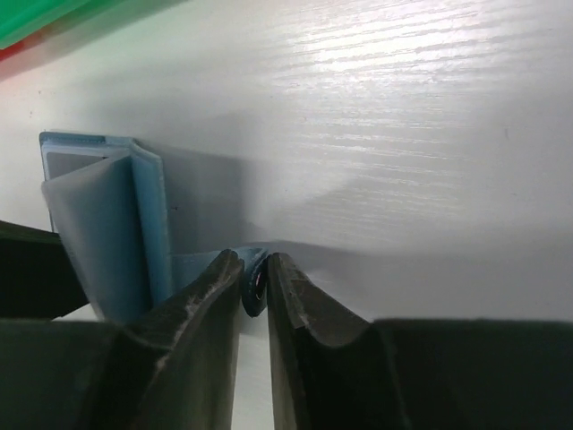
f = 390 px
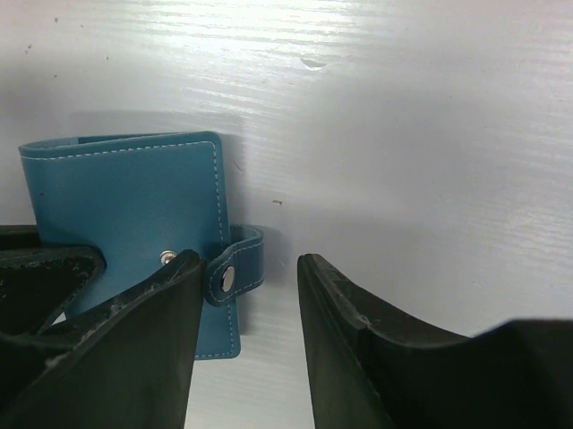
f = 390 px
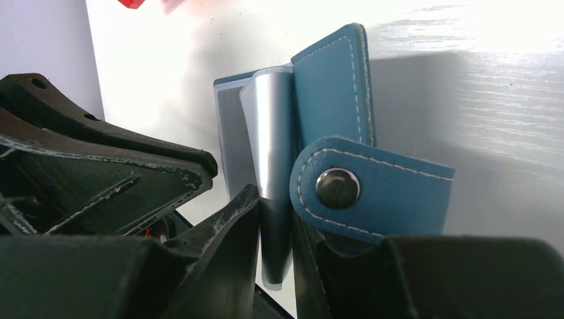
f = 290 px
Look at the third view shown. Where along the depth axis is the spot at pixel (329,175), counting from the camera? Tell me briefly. Somewhere near 8.2 centimetres.
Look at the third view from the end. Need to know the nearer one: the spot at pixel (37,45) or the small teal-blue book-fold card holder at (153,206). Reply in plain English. The small teal-blue book-fold card holder at (153,206), by the look of it.
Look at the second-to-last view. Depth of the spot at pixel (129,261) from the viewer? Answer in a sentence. The camera is 15.7 centimetres from the spot at pixel (129,261).
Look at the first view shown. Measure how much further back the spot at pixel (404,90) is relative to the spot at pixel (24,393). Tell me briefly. About 10.4 centimetres.
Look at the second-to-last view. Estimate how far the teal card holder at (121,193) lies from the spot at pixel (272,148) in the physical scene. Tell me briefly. Approximately 6.3 centimetres.
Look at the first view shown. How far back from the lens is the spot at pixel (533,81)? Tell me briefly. Depth: 11.6 centimetres.
